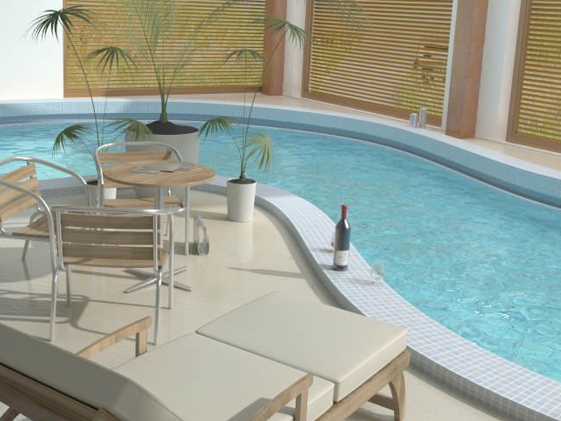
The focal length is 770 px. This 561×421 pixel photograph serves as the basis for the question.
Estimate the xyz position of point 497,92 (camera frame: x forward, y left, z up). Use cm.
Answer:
(1076, -305, 165)

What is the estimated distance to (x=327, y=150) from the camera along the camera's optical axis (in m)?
11.1

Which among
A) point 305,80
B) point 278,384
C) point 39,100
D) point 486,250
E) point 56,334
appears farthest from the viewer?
point 305,80

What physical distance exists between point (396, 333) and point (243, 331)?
65 cm

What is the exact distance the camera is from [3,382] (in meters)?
2.42

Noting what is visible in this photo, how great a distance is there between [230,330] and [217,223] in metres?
3.10

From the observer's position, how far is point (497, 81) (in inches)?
423

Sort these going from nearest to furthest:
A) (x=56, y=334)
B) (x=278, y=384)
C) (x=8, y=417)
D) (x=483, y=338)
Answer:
(x=8, y=417) < (x=278, y=384) < (x=56, y=334) < (x=483, y=338)

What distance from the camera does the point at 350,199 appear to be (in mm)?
8348

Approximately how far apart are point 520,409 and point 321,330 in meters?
1.00

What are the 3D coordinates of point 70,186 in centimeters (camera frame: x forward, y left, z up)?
(693, 189, 22)

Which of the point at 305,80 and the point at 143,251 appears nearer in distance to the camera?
the point at 143,251

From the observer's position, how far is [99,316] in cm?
441

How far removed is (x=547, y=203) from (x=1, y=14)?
877 centimetres

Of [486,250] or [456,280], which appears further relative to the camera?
[486,250]

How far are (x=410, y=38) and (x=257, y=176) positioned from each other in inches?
193

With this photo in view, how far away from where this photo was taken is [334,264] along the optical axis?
201 inches

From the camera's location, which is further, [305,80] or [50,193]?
[305,80]

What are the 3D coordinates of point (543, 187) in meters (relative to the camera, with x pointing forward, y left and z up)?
(8.51, -2.89, 0.26)

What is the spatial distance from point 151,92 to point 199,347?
11.5m

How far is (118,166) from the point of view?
4881 mm

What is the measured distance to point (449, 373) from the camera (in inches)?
150

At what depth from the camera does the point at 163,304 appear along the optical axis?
4.62m
